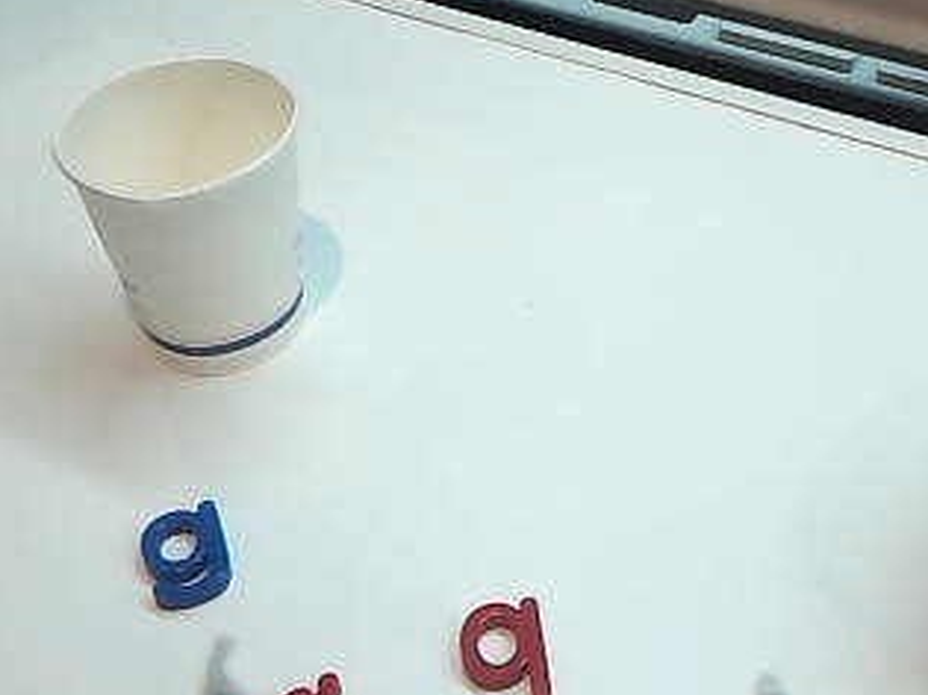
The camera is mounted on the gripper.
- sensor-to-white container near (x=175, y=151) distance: 45.3cm
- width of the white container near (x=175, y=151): 6.1cm
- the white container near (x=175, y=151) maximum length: 10.0cm
